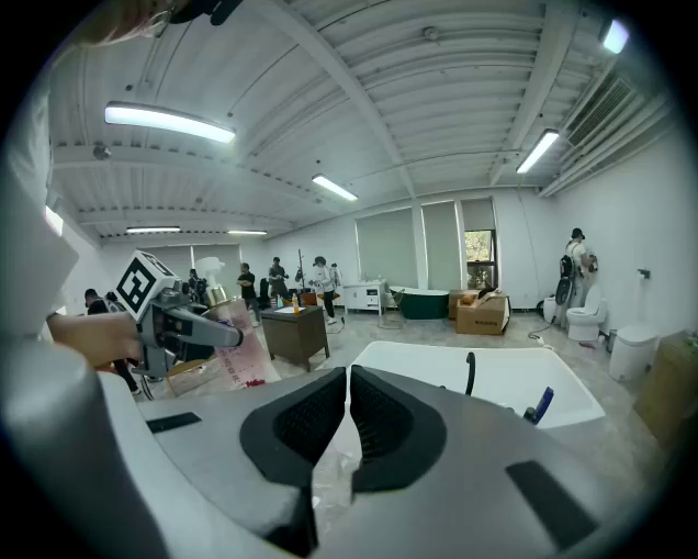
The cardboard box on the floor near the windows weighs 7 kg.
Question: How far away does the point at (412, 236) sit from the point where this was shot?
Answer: 3.99 m.

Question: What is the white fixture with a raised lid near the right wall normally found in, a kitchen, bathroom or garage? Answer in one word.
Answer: Bathroom

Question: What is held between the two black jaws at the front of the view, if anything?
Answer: Nothing

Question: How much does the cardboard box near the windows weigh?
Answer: 7 kg

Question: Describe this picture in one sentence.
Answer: A wide fisheye view from a gripper shows a large white room with bathroom fixtures, cardboard boxes, a desk and several people standing around.

